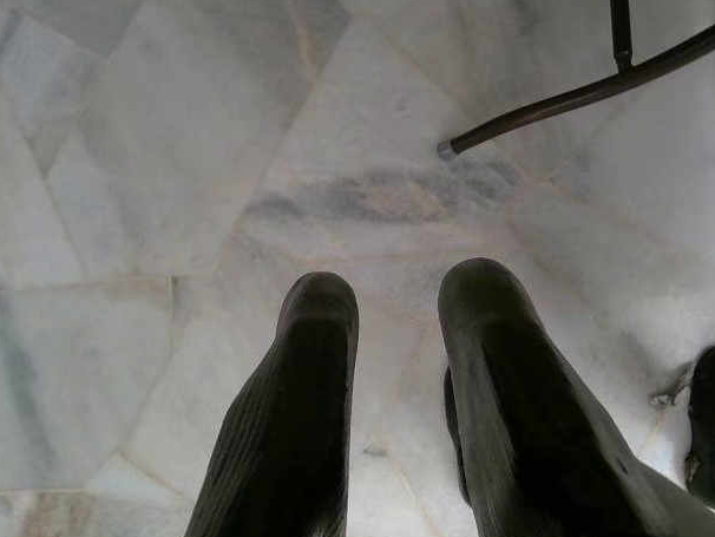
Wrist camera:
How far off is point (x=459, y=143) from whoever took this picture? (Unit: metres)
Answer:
0.594
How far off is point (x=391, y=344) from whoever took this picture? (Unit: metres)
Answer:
0.627
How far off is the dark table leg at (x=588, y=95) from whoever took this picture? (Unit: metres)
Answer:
0.477
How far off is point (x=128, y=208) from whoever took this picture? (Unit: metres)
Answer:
0.708
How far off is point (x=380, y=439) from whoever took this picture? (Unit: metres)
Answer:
0.618
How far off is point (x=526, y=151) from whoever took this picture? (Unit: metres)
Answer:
0.618
